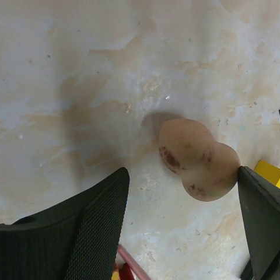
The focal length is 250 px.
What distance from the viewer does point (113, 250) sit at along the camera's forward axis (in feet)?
0.391

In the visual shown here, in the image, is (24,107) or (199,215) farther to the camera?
(199,215)

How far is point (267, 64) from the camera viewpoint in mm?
171

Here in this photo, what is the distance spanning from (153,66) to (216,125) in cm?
6.1

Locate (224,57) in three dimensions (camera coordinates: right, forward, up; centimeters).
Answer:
(5.5, 15.8, 5.4)

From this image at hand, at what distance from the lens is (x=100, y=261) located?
0.102 meters

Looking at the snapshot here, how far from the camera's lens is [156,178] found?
16.5 centimetres

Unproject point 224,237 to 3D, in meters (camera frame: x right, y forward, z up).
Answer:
(0.070, 0.202, -0.081)

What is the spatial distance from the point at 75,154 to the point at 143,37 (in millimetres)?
74

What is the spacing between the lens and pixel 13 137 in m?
0.133

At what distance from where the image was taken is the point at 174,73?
0.150 meters

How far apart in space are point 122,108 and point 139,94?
0.041 feet

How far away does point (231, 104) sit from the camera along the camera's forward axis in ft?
0.557

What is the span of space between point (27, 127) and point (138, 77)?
6.2cm

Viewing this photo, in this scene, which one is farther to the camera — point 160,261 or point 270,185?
point 160,261

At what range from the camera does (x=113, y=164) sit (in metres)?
0.153

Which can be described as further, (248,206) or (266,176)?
(266,176)
